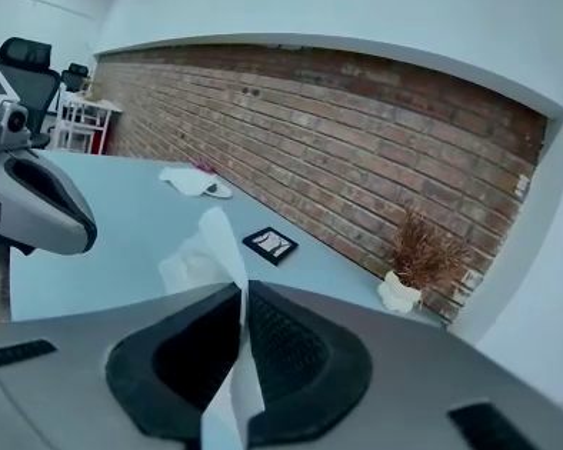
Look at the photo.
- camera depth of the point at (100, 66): 2337mm.
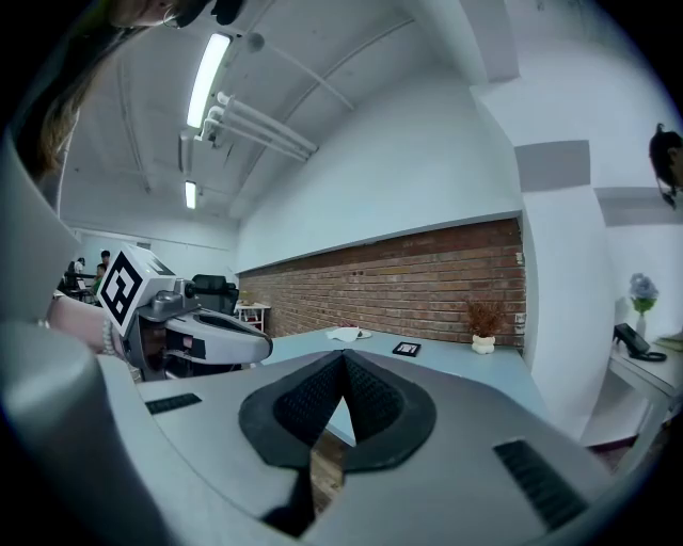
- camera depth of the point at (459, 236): 814mm.
